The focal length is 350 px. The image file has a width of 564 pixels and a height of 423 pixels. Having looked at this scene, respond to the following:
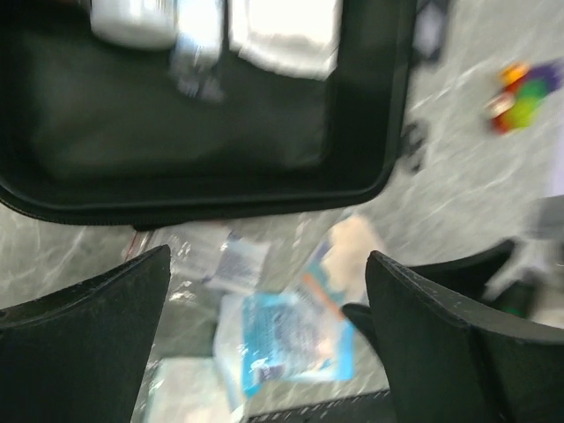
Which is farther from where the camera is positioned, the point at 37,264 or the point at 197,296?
the point at 197,296

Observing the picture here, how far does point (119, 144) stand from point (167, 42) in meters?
0.072

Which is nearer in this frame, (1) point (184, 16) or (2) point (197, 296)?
(1) point (184, 16)

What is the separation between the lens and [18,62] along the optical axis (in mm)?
194

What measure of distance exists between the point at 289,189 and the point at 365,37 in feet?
0.472

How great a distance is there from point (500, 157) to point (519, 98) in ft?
0.325

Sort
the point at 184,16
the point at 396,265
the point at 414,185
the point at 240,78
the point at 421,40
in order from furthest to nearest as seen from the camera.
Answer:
the point at 414,185 > the point at 421,40 > the point at 240,78 > the point at 184,16 > the point at 396,265

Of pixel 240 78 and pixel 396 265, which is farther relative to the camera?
pixel 240 78

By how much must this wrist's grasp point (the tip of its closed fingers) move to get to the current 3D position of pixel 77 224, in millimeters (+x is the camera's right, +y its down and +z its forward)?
(-87, -13, 7)

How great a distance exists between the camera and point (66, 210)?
0.153m

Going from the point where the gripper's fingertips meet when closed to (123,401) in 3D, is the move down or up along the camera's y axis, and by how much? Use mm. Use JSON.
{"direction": "down", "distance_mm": 41}

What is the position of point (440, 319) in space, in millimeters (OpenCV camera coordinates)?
(37, 24, 78)

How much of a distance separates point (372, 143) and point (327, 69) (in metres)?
0.077

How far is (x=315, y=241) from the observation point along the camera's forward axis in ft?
1.145

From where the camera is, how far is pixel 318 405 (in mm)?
378

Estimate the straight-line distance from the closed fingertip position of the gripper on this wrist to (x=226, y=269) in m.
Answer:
0.153

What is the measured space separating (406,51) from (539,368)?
24.4 cm

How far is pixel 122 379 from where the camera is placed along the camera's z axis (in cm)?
10.6

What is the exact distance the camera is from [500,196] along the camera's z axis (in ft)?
1.878

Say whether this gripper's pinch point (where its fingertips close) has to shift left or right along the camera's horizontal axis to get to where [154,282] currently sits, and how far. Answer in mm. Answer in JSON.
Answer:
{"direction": "left", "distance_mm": 42}

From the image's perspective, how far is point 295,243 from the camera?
334 mm

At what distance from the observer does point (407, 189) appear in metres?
0.425

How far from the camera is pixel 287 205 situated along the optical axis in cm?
21.8

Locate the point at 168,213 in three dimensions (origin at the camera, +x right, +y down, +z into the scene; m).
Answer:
(-0.058, 0.000, 0.178)

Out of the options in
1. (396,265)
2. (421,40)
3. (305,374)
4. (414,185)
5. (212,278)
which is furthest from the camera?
(414,185)

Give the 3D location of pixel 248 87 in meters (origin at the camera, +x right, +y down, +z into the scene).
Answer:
(-0.025, -0.099, 0.270)

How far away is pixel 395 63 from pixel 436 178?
0.248 meters
